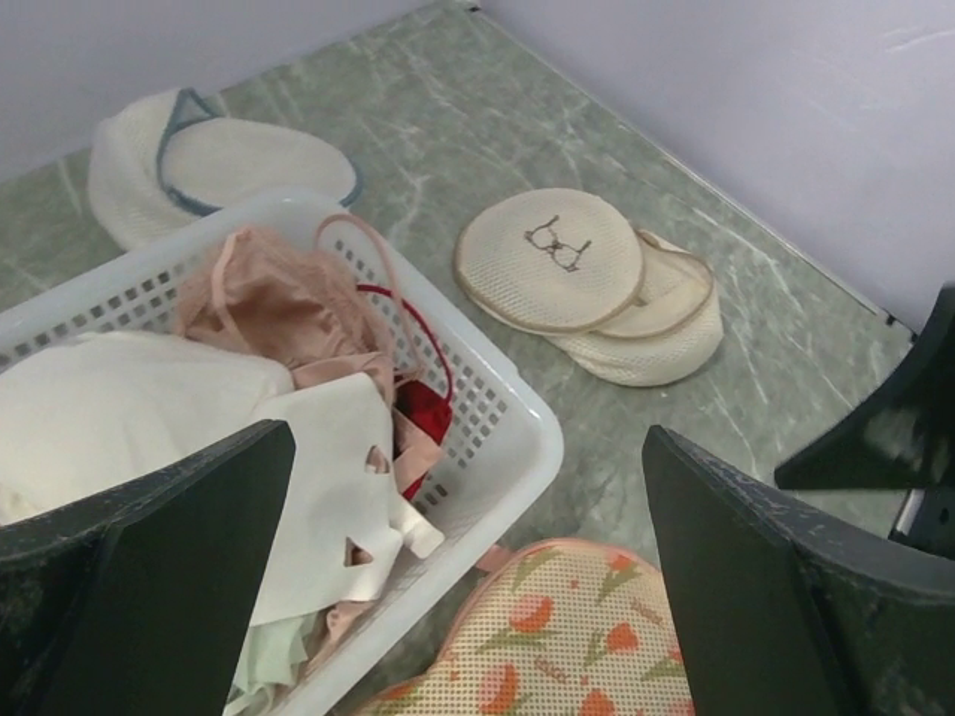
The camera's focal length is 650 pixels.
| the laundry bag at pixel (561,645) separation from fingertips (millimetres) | 282 |
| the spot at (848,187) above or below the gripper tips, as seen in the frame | above |
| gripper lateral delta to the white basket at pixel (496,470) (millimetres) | right: 7 |
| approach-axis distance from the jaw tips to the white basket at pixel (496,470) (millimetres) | 127 |
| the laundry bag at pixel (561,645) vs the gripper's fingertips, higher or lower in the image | lower |
